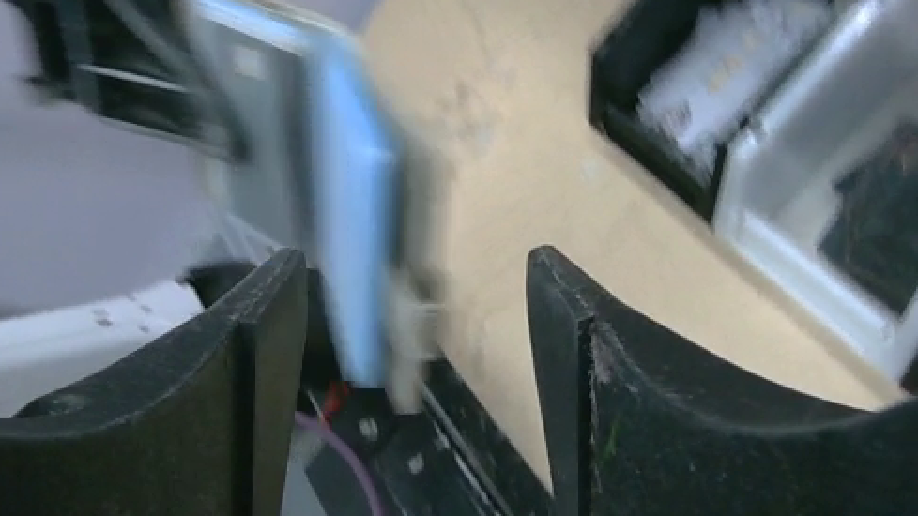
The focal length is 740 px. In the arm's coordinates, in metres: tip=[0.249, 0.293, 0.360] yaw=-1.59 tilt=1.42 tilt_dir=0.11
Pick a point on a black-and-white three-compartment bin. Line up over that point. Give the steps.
Black-and-white three-compartment bin: pixel (806, 72)
Spot straight below the gripper: (849, 441)
Error right in the picture ≈ 0.042 m, after correcting for the viewing angle (in raw pixels, the point is left of the landing spot)
Error up in the picture ≈ 0.167 m
Picture right, in the arm's axes = (cos(yaw), sin(yaw)) = (cos(-1.59), sin(-1.59)) = (-0.019, -1.000)
Picture up, in the arm's axes = (-sin(yaw), cos(yaw)) = (1.000, -0.019)
Move = error right * picture right + error up * picture up = 0.042 * (-0.019, -1.000) + 0.167 * (1.000, -0.019) = (0.166, -0.045) m
Goal = tip + move = (0.249, 0.293) + (0.166, -0.045) = (0.415, 0.248) m
Length of the move = sqrt(0.166^2 + (-0.045)^2) = 0.172 m
Lined up before moving (within 0.02 m)? 0.172 >= 0.02, so no
